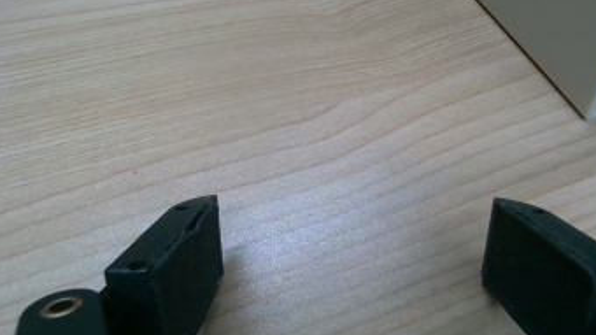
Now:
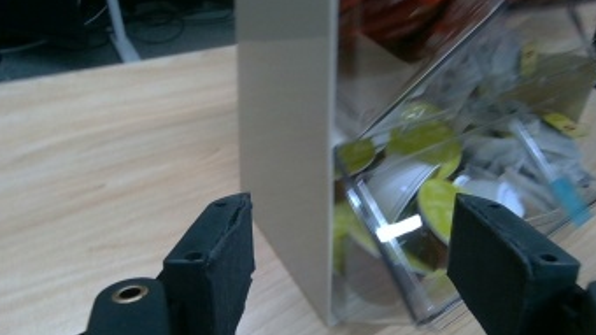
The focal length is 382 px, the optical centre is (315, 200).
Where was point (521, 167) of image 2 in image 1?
out of view
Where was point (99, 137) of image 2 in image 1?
out of view
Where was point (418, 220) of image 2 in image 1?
out of view
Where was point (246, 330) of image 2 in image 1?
[432, 101]
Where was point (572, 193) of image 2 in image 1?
out of view
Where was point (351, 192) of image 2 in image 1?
moved
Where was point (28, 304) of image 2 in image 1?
[107, 24]
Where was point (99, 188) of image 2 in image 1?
out of view
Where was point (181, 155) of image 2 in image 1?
out of view
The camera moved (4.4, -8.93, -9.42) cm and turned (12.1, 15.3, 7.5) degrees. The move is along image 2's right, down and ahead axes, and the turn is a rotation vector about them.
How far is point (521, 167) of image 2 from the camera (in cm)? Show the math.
Match in image 1: out of view, so can't triangulate
Depth ≈ 26.1 cm
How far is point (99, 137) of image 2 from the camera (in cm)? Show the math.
Match in image 1: out of view, so can't triangulate
Depth ≈ 33.3 cm
